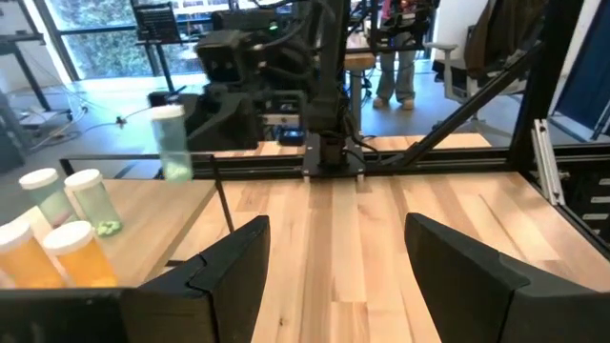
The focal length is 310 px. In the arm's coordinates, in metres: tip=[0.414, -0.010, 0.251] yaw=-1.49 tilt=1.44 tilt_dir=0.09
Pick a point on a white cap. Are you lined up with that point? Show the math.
White cap: pixel (41, 177)
Spot straight below the gripper: below the picture
Offset right in the picture ≈ -0.261 m
Offset up in the picture ≈ 0.161 m
Picture right, in the arm's axes = (cos(yaw), sin(yaw)) = (cos(-1.49), sin(-1.49)) = (0.081, -0.997)
Picture up, in the arm's axes = (-sin(yaw), cos(yaw)) = (0.997, 0.081)
Move = offset right × picture right + offset up × picture up = -0.261 × (0.081, -0.997) + 0.161 × (0.997, 0.081) = (0.139, 0.273) m
New position = tip + move = (0.414, -0.010) + (0.139, 0.273) = (0.553, 0.263) m
Distance to move = √(0.139² + 0.273²) = 0.306 m
Lined up (within 0.02 m)? 0.306 ≥ 0.02, so no
